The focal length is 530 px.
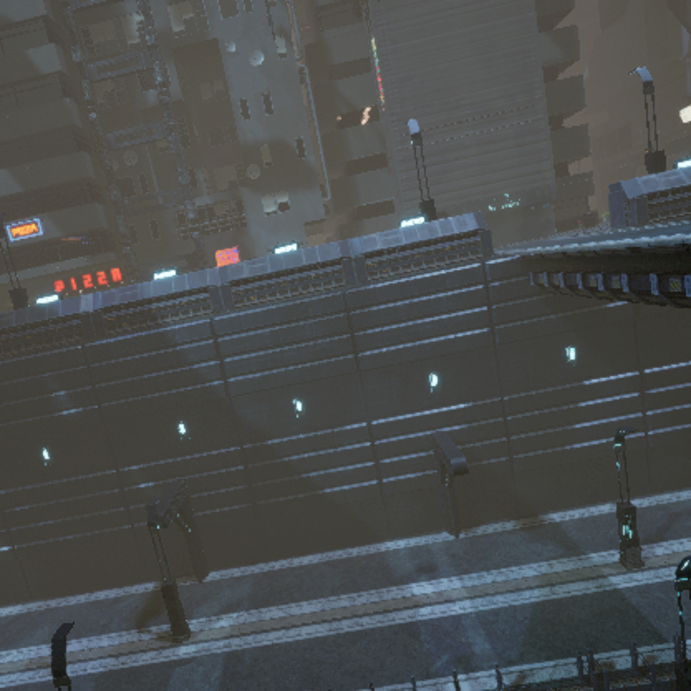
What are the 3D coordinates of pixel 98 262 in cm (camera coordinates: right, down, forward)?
(-1528, -506, 3150)

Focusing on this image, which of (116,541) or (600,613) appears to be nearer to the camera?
(600,613)

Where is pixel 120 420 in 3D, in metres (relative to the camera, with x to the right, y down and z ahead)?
(-10.49, 3.48, 23.50)

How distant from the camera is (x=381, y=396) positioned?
950 inches

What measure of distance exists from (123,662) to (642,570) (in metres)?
19.8

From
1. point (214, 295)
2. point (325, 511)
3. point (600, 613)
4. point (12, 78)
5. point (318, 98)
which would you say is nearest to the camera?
point (600, 613)

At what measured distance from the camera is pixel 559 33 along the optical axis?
118 feet

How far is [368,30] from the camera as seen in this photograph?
34.5 m

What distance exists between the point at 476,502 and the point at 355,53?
93.5 ft

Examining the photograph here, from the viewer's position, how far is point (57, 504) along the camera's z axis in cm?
2365

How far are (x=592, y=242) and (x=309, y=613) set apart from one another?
1704 centimetres

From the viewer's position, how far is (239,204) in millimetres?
35460

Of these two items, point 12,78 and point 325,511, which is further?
point 12,78

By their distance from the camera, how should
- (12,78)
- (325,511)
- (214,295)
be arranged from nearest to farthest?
1. (214,295)
2. (325,511)
3. (12,78)

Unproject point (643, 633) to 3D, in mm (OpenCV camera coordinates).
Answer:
(9255, 9092, 17290)

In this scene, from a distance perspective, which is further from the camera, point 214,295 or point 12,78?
point 12,78

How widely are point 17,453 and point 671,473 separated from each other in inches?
1192

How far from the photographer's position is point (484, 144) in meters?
33.6

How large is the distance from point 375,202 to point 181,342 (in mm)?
19298

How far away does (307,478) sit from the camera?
79.5 ft

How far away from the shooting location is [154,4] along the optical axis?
32.5 m

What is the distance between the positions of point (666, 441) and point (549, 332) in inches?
292

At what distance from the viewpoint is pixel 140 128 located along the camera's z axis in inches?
1249
